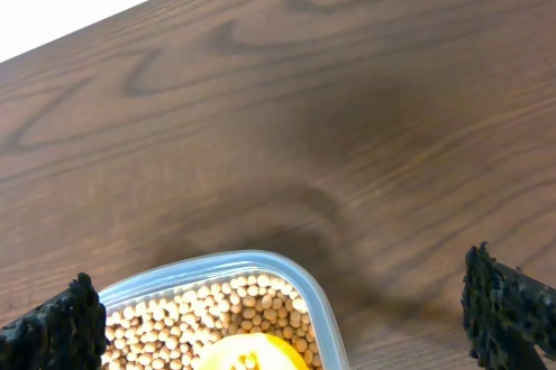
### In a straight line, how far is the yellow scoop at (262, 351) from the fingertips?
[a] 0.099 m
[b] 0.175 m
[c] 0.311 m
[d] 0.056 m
a

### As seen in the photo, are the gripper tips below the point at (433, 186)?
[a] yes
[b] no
a

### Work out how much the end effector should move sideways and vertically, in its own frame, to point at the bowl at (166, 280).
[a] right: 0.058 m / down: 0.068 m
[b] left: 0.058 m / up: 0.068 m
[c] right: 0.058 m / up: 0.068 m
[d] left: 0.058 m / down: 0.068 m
d

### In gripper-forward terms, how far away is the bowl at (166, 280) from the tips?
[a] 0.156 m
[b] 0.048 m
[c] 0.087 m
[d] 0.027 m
c

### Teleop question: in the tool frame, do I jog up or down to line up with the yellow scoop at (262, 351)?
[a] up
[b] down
b

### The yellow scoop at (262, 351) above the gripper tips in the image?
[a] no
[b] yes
a

